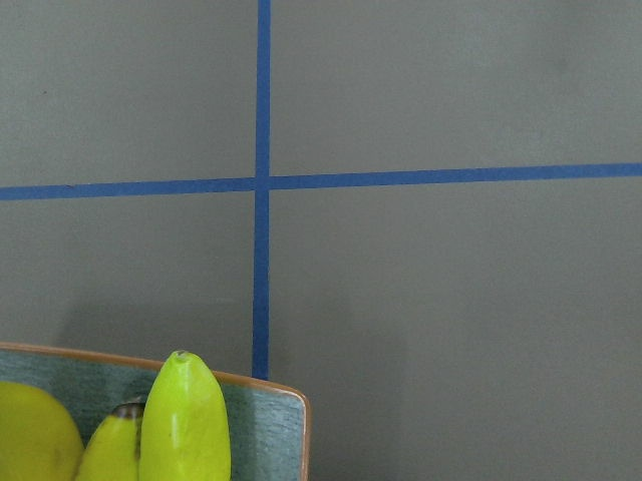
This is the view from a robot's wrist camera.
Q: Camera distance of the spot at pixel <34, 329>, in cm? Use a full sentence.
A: In this image, the depth of the spot at pixel <34, 329> is roughly 30.0 cm.
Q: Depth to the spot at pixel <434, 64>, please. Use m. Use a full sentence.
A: The spot at pixel <434, 64> is at a depth of 0.351 m.
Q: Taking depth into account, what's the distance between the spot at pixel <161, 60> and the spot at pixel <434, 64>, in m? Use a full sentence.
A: The real-world distance between the spot at pixel <161, 60> and the spot at pixel <434, 64> is approximately 0.209 m.
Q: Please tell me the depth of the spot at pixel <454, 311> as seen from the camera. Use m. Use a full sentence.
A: Along the camera's viewing axis, the spot at pixel <454, 311> is 0.297 m out.
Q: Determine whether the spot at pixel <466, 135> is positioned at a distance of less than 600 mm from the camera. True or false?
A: true
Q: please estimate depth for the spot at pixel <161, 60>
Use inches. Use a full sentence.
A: The depth of the spot at pixel <161, 60> is 14.1 in.
